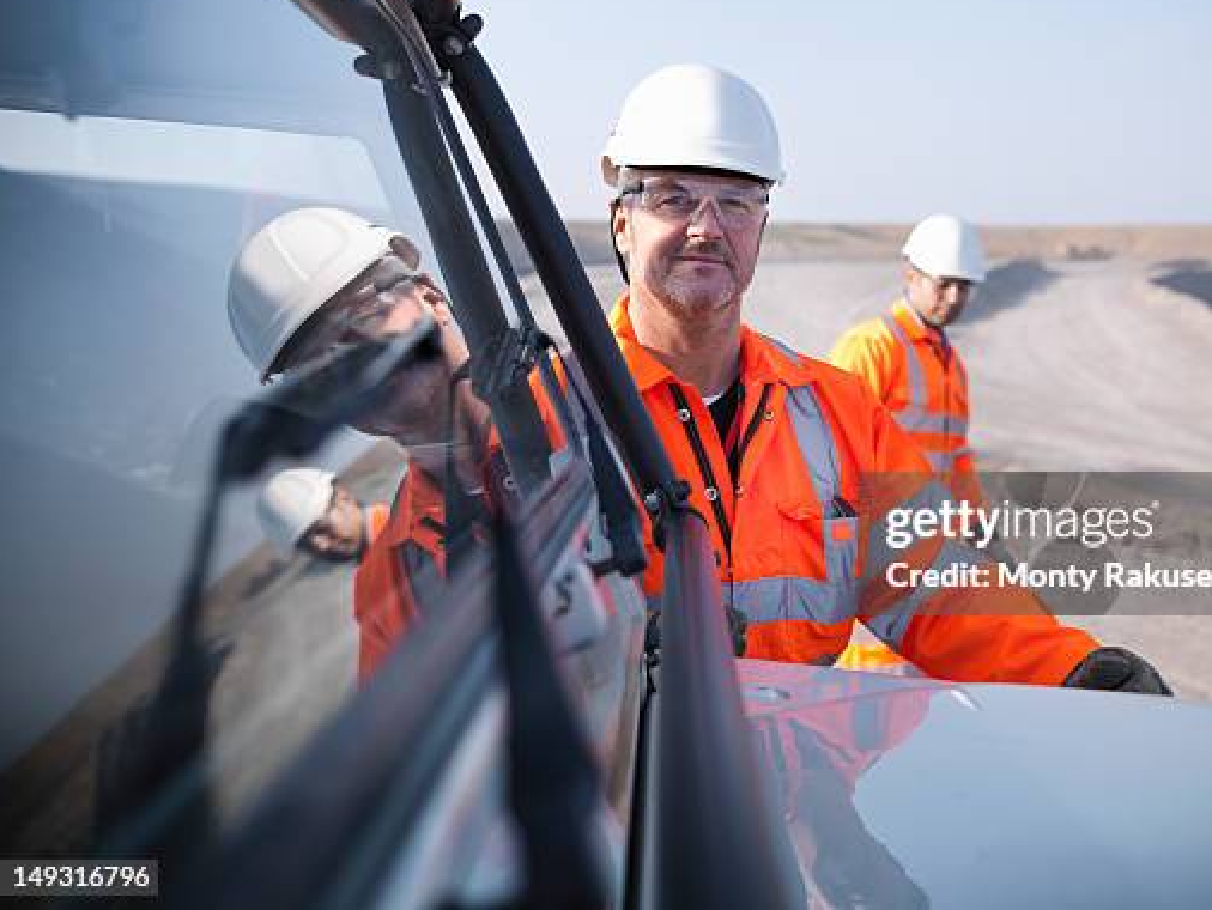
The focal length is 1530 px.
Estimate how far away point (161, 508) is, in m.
0.75
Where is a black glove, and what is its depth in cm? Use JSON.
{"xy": [1117, 674], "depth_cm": 142.6}
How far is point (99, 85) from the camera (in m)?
0.81
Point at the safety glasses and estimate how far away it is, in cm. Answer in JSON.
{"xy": [693, 197], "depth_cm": 175.5}
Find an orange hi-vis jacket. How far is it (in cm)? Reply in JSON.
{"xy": [820, 523], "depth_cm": 167.3}
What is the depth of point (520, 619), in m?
0.70
